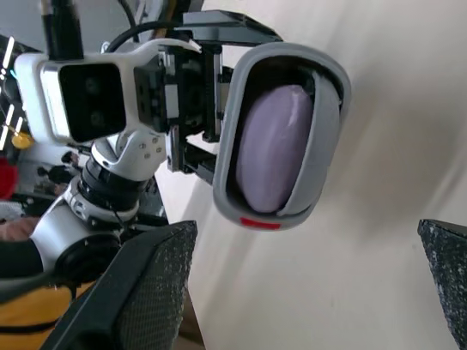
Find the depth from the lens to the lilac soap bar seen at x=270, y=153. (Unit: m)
0.118

